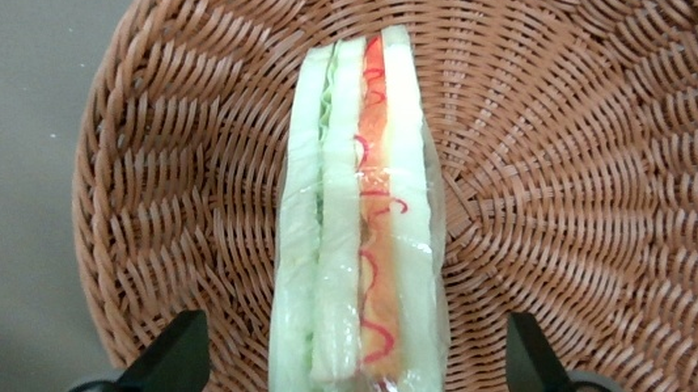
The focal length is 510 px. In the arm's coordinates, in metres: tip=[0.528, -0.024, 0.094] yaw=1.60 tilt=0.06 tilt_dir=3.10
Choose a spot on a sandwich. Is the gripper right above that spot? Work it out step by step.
Sandwich: at (359, 230)
Going straight down, the gripper lands at: (361, 320)
Offset right in the picture ≈ 0.001 m
Offset up in the picture ≈ 0.031 m
Picture right, in the arm's axes = (cos(yaw), sin(yaw)) = (cos(1.60), sin(1.60)) = (-0.029, 1.000)
Picture up, in the arm's axes = (-sin(yaw), cos(yaw)) = (-1.000, -0.029)
Move = offset right × picture right + offset up × picture up = 0.001 × (-0.029, 1.000) + 0.031 × (-1.000, -0.029) = (-0.031, 0.000) m
Goal = tip + move = (0.528, -0.024) + (-0.031, 0.000) = (0.497, -0.024) m
Length of the move = √((-0.031)² + 0.000²) = 0.031 m
Lined up (within 0.02 m)? 0.031 ≥ 0.02, so no
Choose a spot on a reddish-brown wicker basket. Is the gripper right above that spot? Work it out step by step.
Reddish-brown wicker basket: at (592, 98)
Going straight down, the gripper lands at: (361, 320)
Offset right in the picture ≈ 0.104 m
Offset up in the picture ≈ 0.070 m
Picture right, in the arm's axes = (cos(yaw), sin(yaw)) = (cos(1.60), sin(1.60)) = (-0.029, 1.000)
Picture up, in the arm's axes = (-sin(yaw), cos(yaw)) = (-1.000, -0.029)
Move = offset right × picture right + offset up × picture up = 0.104 × (-0.029, 1.000) + 0.070 × (-1.000, -0.029) = (-0.073, 0.102) m
Goal = tip + move = (0.528, -0.024) + (-0.073, 0.102) = (0.455, 0.078) m
Length of the move = √((-0.073)² + 0.102²) = 0.125 m
Lined up (within 0.02 m)? 0.125 ≥ 0.02, so no
